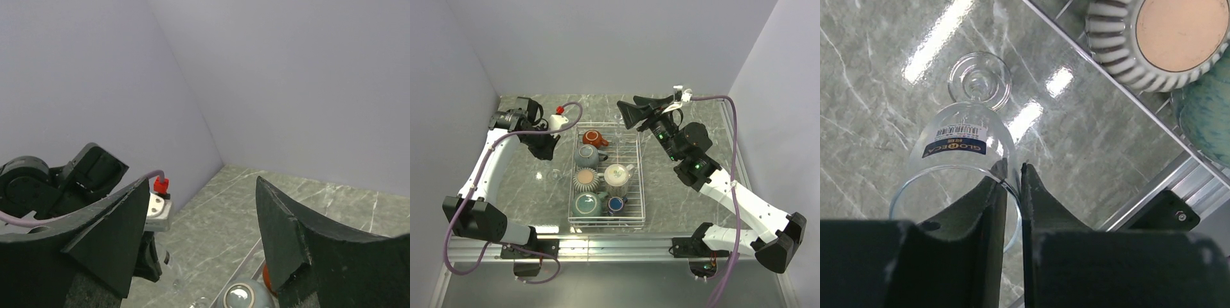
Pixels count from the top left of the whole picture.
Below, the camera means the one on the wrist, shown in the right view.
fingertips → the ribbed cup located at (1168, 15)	13.5 centimetres
